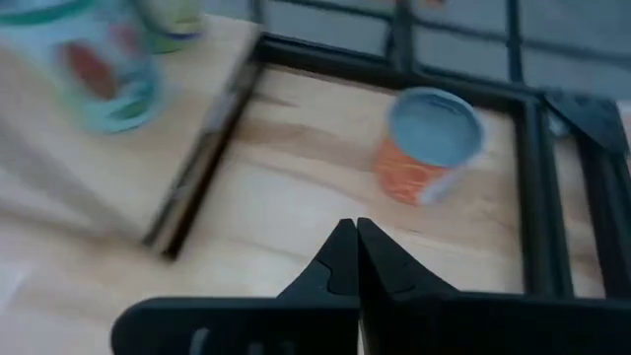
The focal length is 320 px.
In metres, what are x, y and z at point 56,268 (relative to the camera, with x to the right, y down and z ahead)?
(-0.181, 0.060, 0.218)

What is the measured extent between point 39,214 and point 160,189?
7.1 centimetres

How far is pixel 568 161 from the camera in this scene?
28.1 centimetres

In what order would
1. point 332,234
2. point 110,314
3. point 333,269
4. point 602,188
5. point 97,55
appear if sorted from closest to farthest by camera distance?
1. point 333,269
2. point 332,234
3. point 97,55
4. point 110,314
5. point 602,188

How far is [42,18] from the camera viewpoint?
155 millimetres

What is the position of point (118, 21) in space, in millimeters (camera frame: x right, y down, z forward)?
(-114, -90, 179)

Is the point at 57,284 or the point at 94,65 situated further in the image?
the point at 57,284

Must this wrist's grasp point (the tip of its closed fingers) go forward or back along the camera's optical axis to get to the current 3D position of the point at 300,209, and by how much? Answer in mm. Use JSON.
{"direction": "forward", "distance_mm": 140}

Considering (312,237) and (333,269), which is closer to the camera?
(333,269)

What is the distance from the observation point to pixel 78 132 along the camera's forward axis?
8.59 inches

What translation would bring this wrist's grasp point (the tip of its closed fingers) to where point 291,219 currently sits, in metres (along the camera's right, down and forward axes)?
(-0.033, 0.010, 0.136)

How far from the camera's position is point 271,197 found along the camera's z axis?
0.252 m

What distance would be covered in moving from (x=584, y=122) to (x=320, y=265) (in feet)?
1.007

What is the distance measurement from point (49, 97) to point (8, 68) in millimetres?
47

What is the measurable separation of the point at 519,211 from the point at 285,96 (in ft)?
0.733

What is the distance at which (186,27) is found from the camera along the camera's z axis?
0.825 ft

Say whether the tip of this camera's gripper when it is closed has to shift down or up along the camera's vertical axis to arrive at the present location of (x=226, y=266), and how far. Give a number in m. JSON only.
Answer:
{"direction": "down", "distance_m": 0.042}

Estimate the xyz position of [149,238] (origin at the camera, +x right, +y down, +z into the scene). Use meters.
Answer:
(-0.104, 0.035, 0.195)

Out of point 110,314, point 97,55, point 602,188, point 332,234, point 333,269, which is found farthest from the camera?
point 602,188

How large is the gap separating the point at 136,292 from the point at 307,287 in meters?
0.202

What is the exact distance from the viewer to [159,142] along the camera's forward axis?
0.218 m

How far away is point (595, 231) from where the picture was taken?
248 millimetres

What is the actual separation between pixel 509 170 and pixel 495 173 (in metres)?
0.013

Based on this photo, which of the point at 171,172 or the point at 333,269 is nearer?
the point at 333,269

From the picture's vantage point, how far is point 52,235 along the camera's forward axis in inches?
9.01

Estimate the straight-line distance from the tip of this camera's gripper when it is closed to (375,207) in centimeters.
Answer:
14.9

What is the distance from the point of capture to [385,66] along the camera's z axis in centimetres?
29.9
